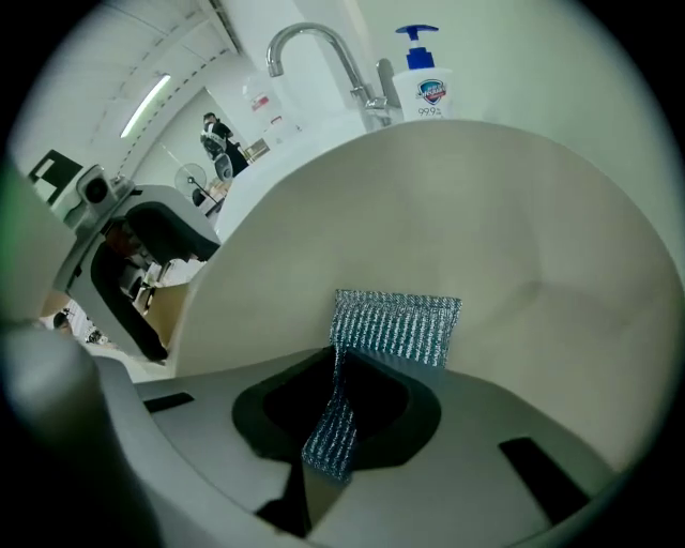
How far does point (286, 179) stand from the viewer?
0.376ft

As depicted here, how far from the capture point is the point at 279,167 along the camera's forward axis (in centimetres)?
46.9

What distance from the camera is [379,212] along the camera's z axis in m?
0.134

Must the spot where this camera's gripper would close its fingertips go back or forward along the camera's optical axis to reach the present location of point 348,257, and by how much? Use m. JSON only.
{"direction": "forward", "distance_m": 0.035}

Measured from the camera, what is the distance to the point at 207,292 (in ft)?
0.302

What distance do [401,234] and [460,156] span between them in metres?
0.084

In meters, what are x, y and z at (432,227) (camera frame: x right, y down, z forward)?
(0.078, -0.037, 0.127)

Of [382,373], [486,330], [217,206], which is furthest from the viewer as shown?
[217,206]

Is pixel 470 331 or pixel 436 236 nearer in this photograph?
pixel 470 331

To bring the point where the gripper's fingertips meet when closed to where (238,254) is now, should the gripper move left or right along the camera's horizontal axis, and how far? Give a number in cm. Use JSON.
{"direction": "left", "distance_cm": 7.0}

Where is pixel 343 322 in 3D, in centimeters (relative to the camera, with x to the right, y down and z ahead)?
(0.0, 4.2, 12.5)

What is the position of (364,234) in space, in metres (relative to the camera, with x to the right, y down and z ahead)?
(0.019, -0.031, 0.139)

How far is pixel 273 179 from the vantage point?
1.444 ft

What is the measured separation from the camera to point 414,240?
134mm

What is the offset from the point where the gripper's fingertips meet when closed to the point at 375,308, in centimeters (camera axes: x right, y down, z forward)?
(3.3, -2.2, 1.9)

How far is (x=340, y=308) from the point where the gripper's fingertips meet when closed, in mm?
32

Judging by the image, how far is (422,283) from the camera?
0.425 feet

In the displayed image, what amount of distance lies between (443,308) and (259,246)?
153 millimetres

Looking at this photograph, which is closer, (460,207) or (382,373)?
(382,373)

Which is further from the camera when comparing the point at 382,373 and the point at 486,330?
the point at 486,330

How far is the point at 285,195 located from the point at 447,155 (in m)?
0.136

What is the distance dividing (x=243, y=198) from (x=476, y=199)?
564mm

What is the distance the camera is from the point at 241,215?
37.0 cm

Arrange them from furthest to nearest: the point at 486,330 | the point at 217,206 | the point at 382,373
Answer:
the point at 217,206 > the point at 486,330 > the point at 382,373

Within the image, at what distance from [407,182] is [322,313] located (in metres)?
0.135

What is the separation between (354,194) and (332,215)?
0.087ft

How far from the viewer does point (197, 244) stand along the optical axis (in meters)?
0.095
